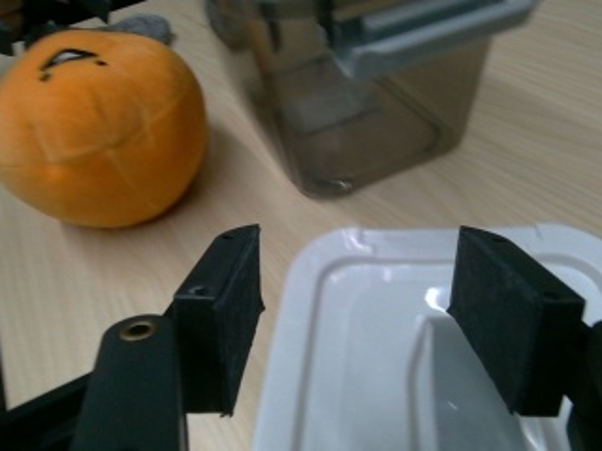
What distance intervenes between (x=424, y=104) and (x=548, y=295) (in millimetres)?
184

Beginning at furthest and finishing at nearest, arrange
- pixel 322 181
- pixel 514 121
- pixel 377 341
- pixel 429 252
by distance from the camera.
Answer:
pixel 514 121
pixel 322 181
pixel 429 252
pixel 377 341

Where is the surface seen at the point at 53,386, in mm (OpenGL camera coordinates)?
(-119, -78, -201)

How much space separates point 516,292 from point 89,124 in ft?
0.66

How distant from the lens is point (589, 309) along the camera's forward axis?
184 mm

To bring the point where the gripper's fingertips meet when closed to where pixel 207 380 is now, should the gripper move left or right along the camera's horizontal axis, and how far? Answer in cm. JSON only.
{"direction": "left", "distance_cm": 3.0}

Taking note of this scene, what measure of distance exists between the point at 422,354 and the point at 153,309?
0.463ft

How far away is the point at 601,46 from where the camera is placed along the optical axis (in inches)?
13.59

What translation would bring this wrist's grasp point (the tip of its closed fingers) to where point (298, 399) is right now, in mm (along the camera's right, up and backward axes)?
(-15, -65, -55)

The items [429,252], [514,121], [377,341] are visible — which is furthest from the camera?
[514,121]

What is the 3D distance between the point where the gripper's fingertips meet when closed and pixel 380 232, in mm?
121

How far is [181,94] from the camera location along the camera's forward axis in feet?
0.77

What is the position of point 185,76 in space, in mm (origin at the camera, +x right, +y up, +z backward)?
(-69, 89, -247)

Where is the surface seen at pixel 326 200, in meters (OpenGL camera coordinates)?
(0.017, 0.016, -0.262)

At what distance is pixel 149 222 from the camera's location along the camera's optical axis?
0.27 m

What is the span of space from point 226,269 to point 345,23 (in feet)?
0.43

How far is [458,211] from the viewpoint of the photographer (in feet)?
0.78

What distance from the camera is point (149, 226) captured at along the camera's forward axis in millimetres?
270

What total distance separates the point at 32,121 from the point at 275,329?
0.15 meters

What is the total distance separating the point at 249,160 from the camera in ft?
0.99

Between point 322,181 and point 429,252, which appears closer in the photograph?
point 429,252

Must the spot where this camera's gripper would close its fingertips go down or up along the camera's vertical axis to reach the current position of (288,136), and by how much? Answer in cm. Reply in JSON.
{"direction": "up", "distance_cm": 5.6}

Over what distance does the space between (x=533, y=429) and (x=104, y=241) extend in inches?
9.95

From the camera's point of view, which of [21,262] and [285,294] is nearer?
[285,294]

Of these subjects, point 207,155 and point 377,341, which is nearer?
point 377,341

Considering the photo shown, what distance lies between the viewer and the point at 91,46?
0.739 feet

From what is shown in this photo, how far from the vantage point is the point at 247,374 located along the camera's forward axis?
191 millimetres
